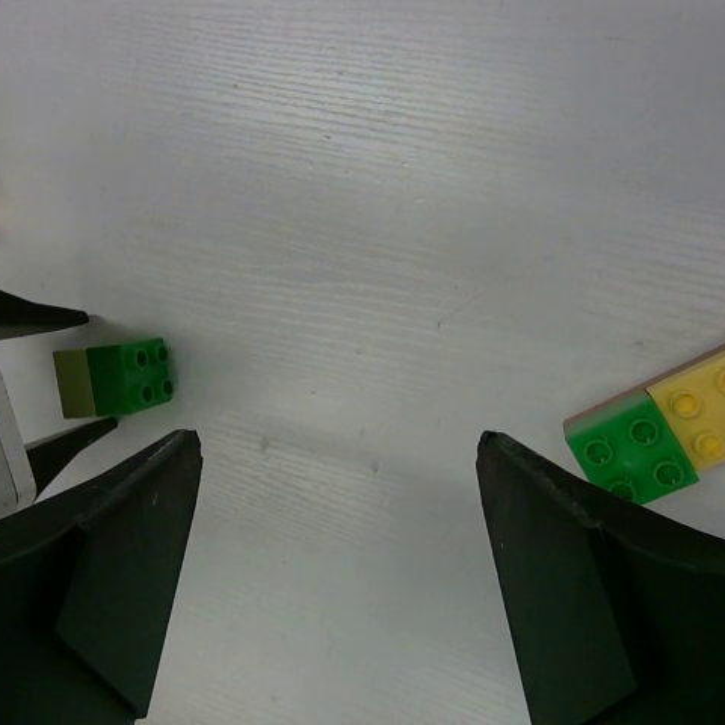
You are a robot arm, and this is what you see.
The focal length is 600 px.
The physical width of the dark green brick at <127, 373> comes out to 35 mm.
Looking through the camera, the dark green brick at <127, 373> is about 259 mm away.
